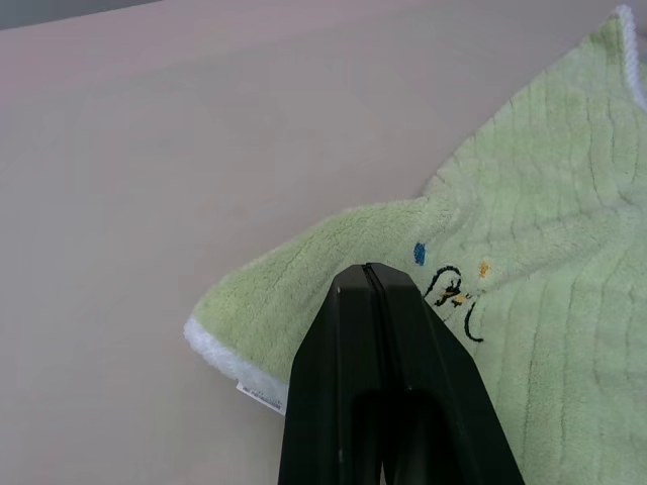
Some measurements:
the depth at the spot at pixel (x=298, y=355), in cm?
~7.0 cm
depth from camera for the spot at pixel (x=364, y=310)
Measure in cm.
~7.1 cm
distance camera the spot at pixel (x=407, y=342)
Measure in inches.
~2.5 in
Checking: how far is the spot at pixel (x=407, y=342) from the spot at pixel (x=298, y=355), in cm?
~1.9 cm
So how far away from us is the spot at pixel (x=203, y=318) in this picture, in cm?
~9.5 cm
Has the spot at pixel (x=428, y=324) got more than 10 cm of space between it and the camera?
no
